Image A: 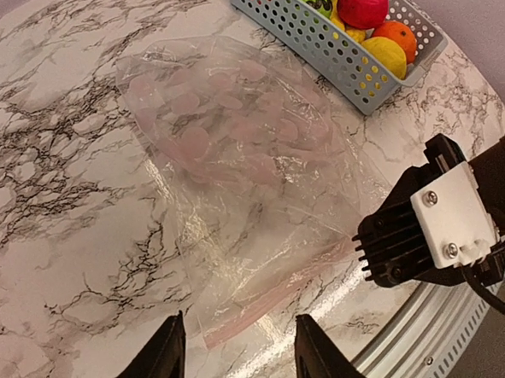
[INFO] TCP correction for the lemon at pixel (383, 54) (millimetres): right 179, up 101
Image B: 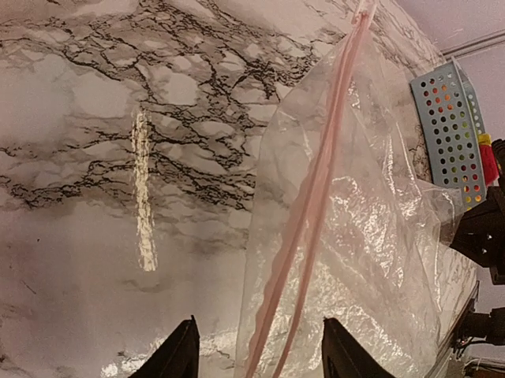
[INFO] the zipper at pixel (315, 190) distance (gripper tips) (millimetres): 120
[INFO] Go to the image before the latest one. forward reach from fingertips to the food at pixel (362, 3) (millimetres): 322
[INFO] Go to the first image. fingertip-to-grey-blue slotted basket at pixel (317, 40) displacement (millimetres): right 96, up 109, forward 296
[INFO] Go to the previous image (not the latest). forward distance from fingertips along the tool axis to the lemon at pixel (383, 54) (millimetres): 279
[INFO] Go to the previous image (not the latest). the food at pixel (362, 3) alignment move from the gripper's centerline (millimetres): right 166, up 170
